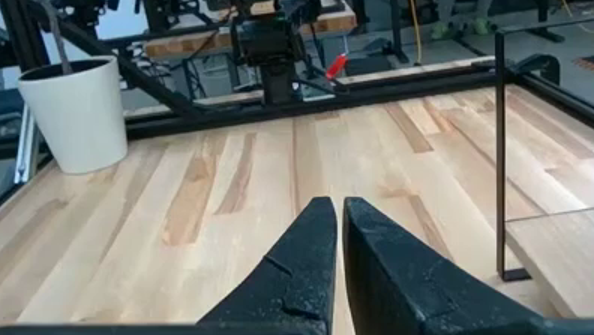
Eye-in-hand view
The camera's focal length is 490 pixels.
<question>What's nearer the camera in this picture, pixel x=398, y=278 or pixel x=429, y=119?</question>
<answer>pixel x=398, y=278</answer>
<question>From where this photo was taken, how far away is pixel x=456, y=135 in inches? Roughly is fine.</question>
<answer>24 inches</answer>
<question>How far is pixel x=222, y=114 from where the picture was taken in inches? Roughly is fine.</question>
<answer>30 inches</answer>
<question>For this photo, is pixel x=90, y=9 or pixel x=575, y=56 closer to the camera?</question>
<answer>pixel x=90, y=9</answer>
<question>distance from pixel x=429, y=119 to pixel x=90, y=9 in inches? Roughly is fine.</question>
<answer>66 inches</answer>
